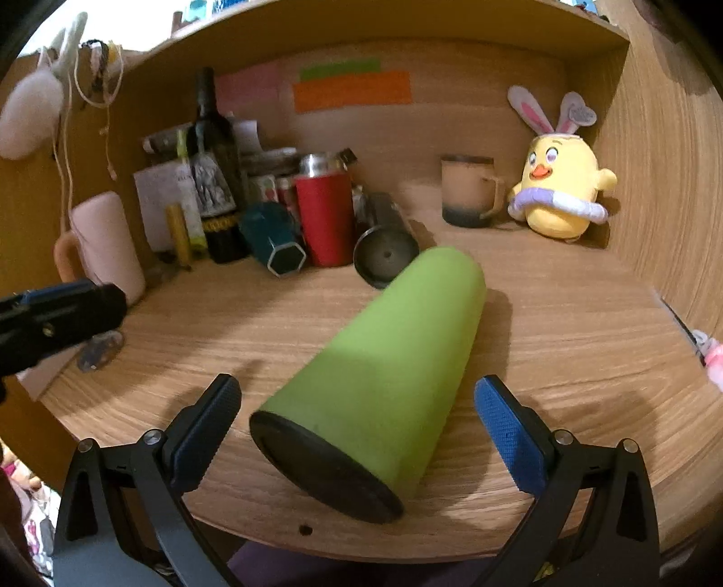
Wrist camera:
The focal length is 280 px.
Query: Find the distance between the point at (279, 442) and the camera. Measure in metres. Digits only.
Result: 0.079
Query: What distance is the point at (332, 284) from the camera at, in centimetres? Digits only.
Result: 28.6
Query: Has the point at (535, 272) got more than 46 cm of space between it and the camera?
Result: no
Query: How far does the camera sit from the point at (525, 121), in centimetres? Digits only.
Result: 35.9
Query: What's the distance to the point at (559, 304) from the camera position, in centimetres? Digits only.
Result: 21.6
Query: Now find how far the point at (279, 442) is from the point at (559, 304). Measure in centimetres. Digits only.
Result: 26.3
